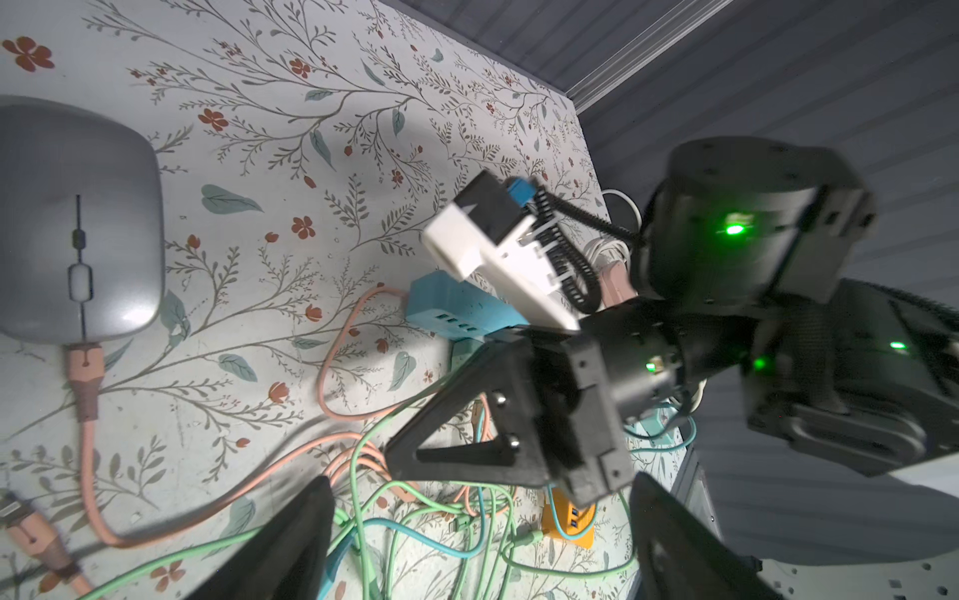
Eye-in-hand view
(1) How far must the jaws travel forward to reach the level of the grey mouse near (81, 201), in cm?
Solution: approximately 9 cm
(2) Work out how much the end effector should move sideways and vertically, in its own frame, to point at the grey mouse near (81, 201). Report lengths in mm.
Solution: left by 182 mm, up by 56 mm
